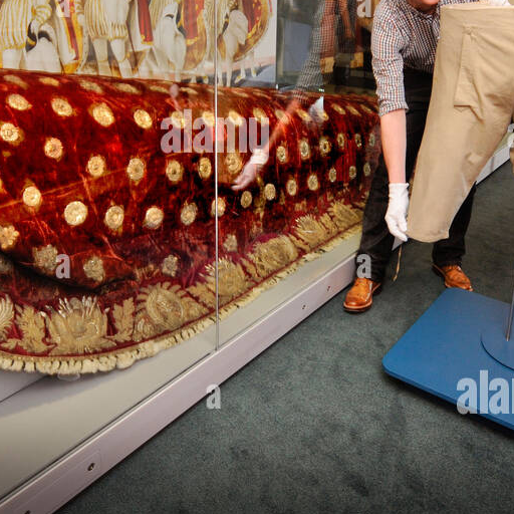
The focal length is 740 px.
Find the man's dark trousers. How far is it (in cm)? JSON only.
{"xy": [376, 193], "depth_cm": 300.1}
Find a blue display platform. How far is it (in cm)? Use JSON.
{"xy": [510, 394], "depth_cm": 226.4}
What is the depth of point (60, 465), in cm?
190.5
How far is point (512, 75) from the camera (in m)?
2.119
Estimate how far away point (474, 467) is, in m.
2.096
